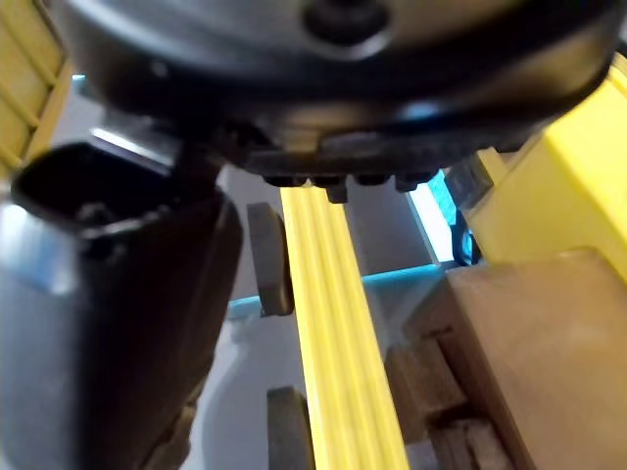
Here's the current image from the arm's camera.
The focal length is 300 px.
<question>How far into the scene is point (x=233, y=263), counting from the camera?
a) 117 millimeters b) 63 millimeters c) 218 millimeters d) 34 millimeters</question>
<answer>b)</answer>
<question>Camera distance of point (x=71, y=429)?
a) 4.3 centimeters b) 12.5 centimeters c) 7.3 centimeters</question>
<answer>a)</answer>
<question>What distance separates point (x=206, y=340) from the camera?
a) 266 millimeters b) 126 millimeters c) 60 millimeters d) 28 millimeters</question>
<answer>c)</answer>
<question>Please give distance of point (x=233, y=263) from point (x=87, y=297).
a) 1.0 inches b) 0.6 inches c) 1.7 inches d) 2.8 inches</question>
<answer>a)</answer>
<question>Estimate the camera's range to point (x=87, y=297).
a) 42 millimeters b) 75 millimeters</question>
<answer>a)</answer>
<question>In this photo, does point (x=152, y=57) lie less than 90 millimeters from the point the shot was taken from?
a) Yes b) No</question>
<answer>a)</answer>
